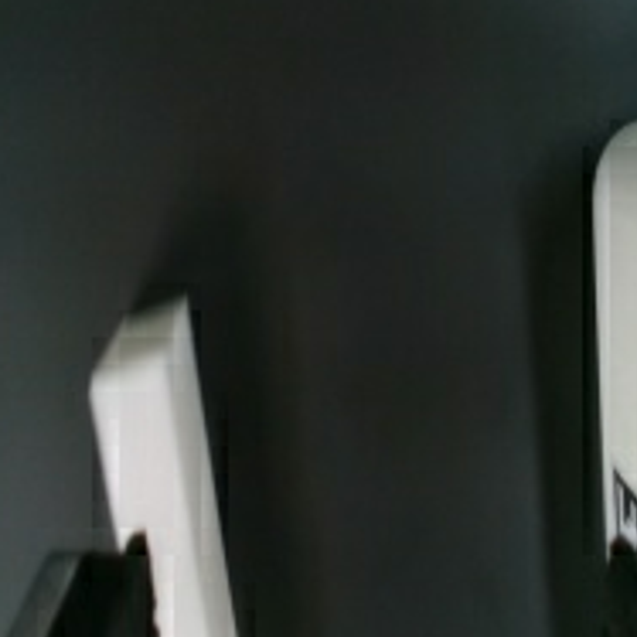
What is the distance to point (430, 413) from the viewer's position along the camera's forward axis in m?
0.188

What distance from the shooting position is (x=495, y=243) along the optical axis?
0.179 metres

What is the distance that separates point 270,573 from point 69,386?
0.252 ft

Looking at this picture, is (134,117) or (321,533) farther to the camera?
(321,533)

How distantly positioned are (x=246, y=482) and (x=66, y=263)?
0.232ft

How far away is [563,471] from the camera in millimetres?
193

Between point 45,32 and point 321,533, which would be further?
point 321,533

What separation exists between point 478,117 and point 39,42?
0.448ft

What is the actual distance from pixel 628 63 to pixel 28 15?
18.8cm

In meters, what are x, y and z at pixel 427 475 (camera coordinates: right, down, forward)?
(0.039, 0.032, 0.191)

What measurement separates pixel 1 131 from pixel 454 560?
0.171m

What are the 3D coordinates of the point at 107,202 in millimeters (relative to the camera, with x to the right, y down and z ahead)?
(-67, -21, 174)

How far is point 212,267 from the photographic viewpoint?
0.178 meters

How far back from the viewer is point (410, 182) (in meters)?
0.175

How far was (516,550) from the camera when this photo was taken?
197 mm

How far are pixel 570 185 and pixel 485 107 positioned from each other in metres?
0.033

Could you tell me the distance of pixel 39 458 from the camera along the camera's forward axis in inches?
7.32

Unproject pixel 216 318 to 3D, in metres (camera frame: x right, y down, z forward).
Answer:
(-0.034, 0.000, 0.180)

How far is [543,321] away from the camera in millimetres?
184

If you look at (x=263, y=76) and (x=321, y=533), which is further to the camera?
(x=321, y=533)

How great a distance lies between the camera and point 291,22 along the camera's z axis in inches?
6.57
